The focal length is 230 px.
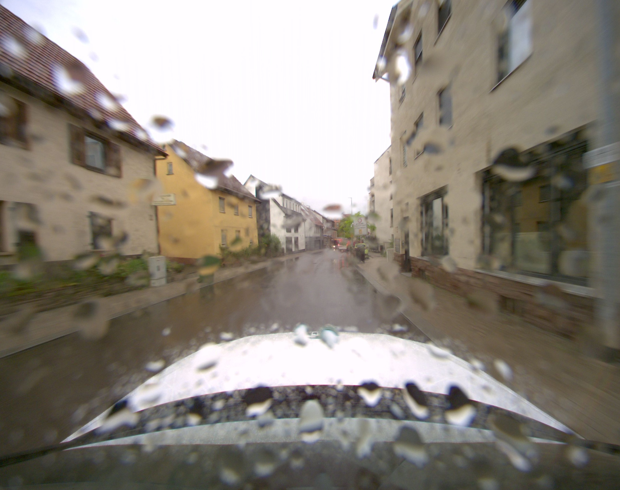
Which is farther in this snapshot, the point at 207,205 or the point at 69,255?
the point at 207,205

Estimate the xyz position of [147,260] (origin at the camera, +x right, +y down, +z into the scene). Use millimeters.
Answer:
(-6567, 658, 9127)

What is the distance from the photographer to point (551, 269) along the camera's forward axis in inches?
153

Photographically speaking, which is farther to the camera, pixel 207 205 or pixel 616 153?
pixel 207 205

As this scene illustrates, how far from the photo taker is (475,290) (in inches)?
219

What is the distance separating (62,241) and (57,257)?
19.4 inches

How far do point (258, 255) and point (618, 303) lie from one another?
21.1 meters

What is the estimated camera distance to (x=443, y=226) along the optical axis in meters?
7.48

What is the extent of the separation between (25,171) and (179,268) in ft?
18.5

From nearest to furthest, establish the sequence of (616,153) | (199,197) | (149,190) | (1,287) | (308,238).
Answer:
(616,153), (1,287), (149,190), (199,197), (308,238)

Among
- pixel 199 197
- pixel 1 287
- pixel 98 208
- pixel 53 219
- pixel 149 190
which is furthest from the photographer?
pixel 199 197

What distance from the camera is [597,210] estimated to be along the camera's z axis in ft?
9.13

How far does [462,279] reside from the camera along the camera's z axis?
6.05 metres

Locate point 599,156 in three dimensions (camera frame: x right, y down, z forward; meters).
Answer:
(3.34, -1.01, 2.72)

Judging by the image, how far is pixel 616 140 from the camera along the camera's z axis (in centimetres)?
277

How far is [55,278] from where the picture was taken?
21.5 feet

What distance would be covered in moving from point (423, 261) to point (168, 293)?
9076 millimetres

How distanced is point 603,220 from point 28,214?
11466 millimetres

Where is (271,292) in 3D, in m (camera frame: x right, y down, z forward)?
(-1.37, 1.55, 7.49)

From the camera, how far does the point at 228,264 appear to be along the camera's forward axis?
16238mm

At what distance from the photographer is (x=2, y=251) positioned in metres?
5.75

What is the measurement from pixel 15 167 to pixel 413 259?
41.2 feet

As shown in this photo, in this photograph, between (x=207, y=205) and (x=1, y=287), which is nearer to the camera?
(x=1, y=287)
